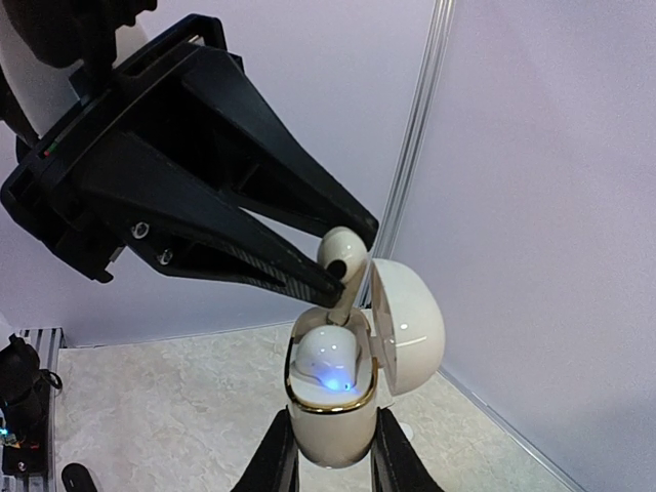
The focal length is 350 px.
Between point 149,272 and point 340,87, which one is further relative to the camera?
point 340,87

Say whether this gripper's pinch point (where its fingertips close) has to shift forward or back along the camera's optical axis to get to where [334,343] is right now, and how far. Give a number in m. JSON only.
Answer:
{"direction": "back", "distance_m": 0.017}

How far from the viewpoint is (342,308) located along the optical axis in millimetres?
100

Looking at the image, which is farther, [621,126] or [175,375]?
[175,375]

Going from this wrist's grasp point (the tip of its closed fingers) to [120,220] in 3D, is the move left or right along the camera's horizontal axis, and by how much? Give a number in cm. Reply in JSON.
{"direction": "left", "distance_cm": 6.1}

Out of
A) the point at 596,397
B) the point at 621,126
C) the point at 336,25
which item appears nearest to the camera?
the point at 621,126

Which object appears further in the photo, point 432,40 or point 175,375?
point 432,40

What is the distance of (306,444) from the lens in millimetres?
73

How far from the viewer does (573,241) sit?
47.8 centimetres

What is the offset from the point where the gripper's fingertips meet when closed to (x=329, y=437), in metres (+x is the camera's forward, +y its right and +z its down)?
(-0.023, -0.001, -0.010)

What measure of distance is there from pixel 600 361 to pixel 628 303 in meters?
0.106

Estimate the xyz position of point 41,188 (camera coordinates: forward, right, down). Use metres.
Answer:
(0.077, -0.084, -0.016)

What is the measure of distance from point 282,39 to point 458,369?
0.729 meters

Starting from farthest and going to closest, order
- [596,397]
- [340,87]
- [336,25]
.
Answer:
[340,87]
[336,25]
[596,397]

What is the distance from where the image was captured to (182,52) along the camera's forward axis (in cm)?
9.6

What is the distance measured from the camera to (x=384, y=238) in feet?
2.757

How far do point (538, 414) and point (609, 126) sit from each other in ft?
1.691

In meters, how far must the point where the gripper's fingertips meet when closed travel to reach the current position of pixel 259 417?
0.464

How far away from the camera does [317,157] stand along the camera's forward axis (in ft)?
2.192

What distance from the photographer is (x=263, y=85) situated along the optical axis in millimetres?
550

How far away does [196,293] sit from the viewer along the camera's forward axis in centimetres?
65.6

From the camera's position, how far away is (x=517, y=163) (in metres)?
0.559

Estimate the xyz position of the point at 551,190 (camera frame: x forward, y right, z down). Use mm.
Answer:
(506, 377, -92)

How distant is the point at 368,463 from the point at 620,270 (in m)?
0.484

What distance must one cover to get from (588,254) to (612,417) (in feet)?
0.921

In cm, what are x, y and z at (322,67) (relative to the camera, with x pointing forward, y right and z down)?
(58.6, -1.3, -32.6)

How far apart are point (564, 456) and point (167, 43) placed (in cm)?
76.0
